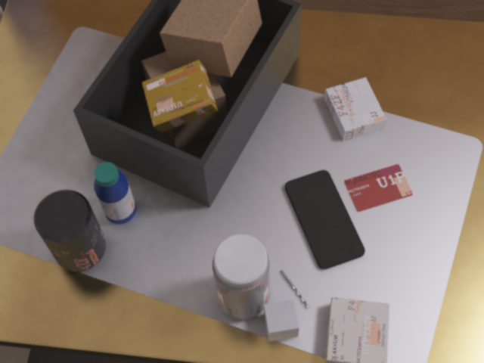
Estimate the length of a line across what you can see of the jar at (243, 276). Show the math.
Physical span ≈ 6.7 cm
Edges: (213, 276), (269, 276)
Apparent span = 269 - 213 = 56 px
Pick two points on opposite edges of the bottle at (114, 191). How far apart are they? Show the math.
Physical span ≈ 4.4 cm
Edges: (98, 199), (128, 186)
Apparent span = sqrt((128 - 98)^2 + (199 - 186)^2) = 33 px
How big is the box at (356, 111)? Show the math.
Physical span ≈ 8.2 cm
Edges: (344, 84), (366, 133)
Apparent span = sqrt((366 - 344)^2 + (133 - 84)^2) = 54 px
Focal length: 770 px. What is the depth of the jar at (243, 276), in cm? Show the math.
Depth = focal length * physical span / apparent span = 770 * 6.7 / 56 = 92.1 cm
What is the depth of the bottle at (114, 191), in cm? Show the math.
Depth = focal length * physical span / apparent span = 770 * 4.4 / 33 = 102.7 cm
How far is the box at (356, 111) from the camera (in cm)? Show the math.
Depth = focal length * physical span / apparent span = 770 * 8.2 / 54 = 116.9 cm
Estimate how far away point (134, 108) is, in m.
1.18
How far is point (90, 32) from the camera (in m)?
1.26
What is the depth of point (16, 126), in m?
1.18
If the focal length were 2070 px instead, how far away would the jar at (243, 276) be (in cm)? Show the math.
Depth = focal length * physical span / apparent span = 2070 * 6.7 / 56 = 247.7 cm
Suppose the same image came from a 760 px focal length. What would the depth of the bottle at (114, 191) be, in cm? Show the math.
Depth = focal length * physical span / apparent span = 760 * 4.4 / 33 = 101.3 cm
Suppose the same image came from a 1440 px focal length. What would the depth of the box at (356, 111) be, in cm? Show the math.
Depth = focal length * physical span / apparent span = 1440 * 8.2 / 54 = 218.7 cm
